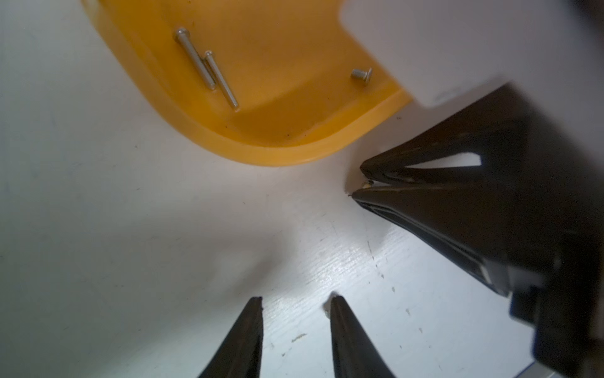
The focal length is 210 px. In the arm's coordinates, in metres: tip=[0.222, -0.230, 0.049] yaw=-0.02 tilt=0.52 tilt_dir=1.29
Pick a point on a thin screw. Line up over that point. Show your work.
Thin screw: pixel (181, 34)
Going straight down, the gripper lands at: (290, 272)
Gap right in the picture: about -0.064 m
Gap up in the picture: about 0.132 m
Picture right, in the arm's axes = (cos(yaw), sin(yaw)) = (cos(-0.02), sin(-0.02)) = (1.000, -0.020)
Picture up, in the arm's axes = (-sin(yaw), cos(yaw)) = (0.020, 1.000)
Move = gap right * picture right + gap up * picture up = -0.064 * (1.000, -0.020) + 0.132 * (0.020, 1.000) = (-0.061, 0.133) m
Goal = tip + move = (0.222, -0.230) + (-0.061, 0.133) = (0.161, -0.097) m
Length of the move = sqrt((-0.061)^2 + 0.133^2) = 0.146 m
Lined up to begin with (within 0.02 m)? 0.146 >= 0.02, so no
